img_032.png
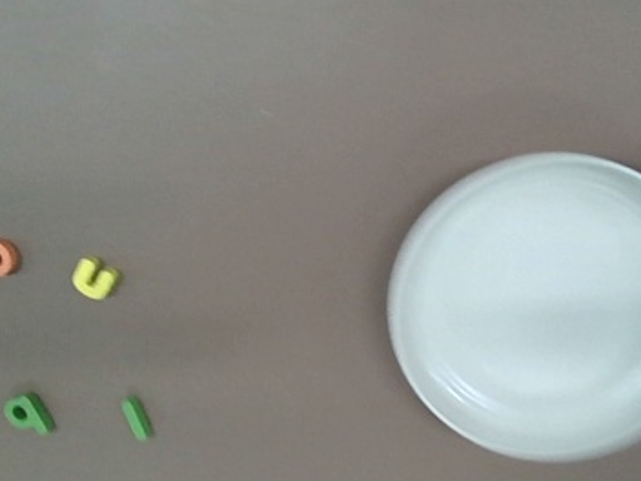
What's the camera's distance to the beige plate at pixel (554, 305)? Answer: 430 millimeters
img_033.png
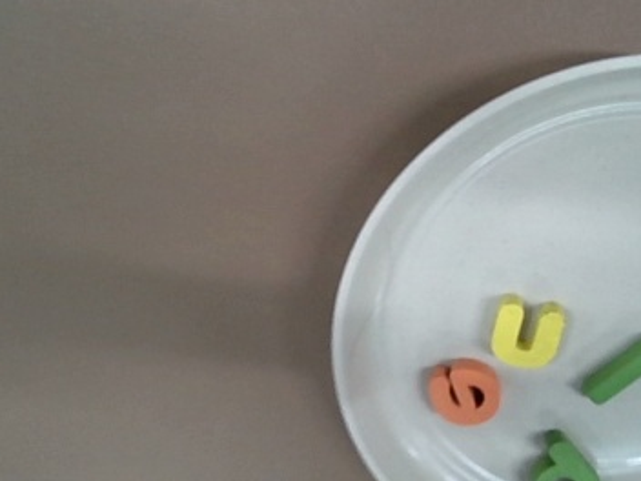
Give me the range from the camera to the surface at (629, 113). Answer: 206 millimeters
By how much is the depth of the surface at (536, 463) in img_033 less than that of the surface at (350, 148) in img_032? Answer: 173 millimeters
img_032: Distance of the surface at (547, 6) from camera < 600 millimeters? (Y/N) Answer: Y
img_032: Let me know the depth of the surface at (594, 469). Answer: 459 millimeters
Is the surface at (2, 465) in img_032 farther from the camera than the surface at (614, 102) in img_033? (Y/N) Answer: Y
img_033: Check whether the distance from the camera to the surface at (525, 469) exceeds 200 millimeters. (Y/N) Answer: Y
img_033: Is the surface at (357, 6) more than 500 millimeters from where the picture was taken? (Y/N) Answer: N
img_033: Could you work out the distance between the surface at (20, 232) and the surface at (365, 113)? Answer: 134 millimeters
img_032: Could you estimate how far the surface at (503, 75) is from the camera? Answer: 404 millimeters
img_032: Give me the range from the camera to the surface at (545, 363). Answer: 442 millimeters
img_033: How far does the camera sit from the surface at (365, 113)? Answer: 230 millimeters
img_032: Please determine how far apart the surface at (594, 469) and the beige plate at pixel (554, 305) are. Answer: 127 millimeters
